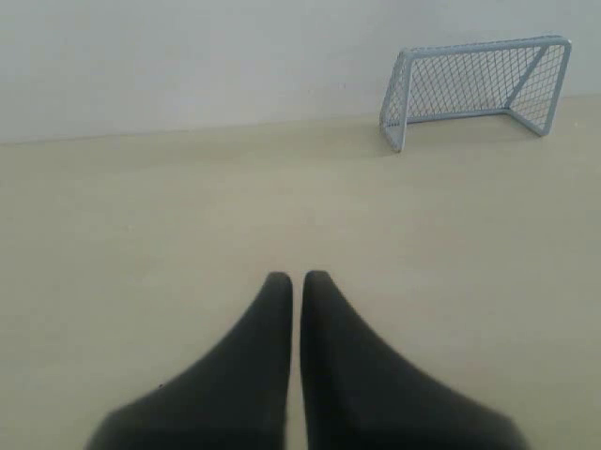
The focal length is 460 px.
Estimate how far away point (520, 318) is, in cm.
34.8
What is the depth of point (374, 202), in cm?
49.3
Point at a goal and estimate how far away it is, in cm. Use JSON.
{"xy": [476, 89], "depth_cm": 65.8}
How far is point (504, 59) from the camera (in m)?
0.632
